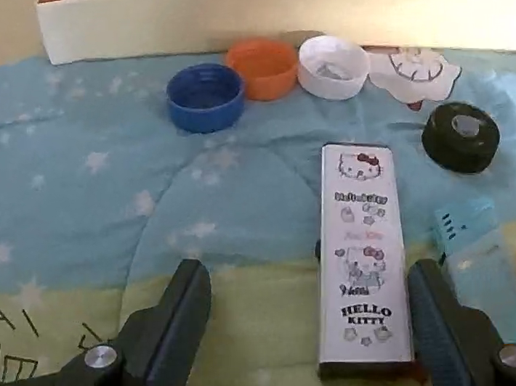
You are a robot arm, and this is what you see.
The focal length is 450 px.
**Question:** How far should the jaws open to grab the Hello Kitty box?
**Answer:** 2.4 centimetres

